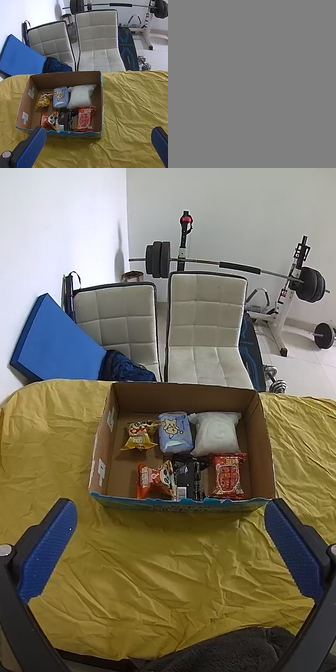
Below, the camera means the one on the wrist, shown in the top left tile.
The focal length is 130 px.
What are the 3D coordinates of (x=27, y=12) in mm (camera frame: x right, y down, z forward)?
(-548, -668, 955)

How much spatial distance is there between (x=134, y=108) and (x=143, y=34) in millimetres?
1946

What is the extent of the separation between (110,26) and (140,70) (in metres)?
0.731

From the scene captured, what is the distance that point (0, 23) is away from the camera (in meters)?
0.657

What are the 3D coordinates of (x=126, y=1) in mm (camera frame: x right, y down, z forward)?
(615, -1308, 1602)

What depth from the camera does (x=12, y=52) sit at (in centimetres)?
78.3

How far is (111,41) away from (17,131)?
108.1 centimetres

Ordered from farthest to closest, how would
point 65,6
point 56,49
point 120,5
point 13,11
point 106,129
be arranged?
point 65,6 > point 120,5 > point 56,49 > point 13,11 > point 106,129

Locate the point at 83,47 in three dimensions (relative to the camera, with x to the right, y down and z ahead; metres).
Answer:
(-0.010, -0.359, 1.226)

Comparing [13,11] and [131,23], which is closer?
[13,11]

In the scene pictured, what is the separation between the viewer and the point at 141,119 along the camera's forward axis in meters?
0.467

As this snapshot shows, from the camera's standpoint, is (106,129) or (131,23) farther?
(131,23)

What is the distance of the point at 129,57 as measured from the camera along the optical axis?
1.504m

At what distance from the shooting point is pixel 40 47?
1.077 metres

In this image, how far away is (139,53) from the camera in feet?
5.515

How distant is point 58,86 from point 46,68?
1.745ft

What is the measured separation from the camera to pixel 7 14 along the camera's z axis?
705 millimetres

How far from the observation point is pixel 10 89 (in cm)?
64.5

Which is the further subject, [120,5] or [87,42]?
[120,5]

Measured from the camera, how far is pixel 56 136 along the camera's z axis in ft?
1.443

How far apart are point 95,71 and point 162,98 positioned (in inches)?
13.37

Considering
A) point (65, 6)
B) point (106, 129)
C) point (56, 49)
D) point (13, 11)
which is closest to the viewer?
point (106, 129)

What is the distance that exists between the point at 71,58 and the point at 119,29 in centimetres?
114.3
